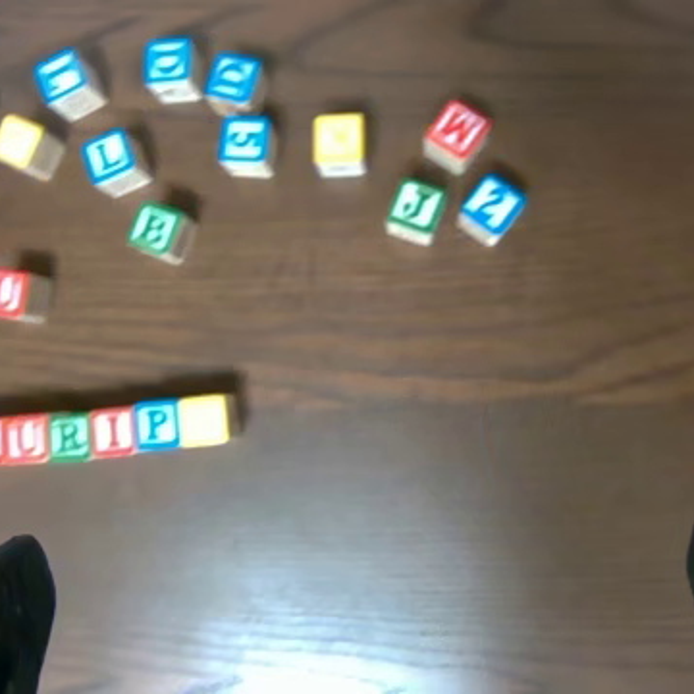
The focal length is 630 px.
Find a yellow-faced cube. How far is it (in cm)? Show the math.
Position in the image: (338, 126)
Edge pixels: (314, 145), (362, 144)
Apparent span = sqrt((362 - 314)^2 + (145 - 144)^2) = 48 px
Actual span: about 3.1 cm
Depth = focal length * actual span / apparent span = 630 * 3.1 / 48 = 40.7 cm
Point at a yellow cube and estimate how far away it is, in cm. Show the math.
Position in the image: (205, 411)
Edge pixels: (203, 395), (206, 445)
Apparent span = sqrt((206 - 203)^2 + (445 - 395)^2) = 50 px
Actual span: about 3.2 cm
Depth = focal length * actual span / apparent span = 630 * 3.2 / 50 = 40.3 cm
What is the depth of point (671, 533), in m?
0.388
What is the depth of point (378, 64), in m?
0.431
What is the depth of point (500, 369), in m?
0.407
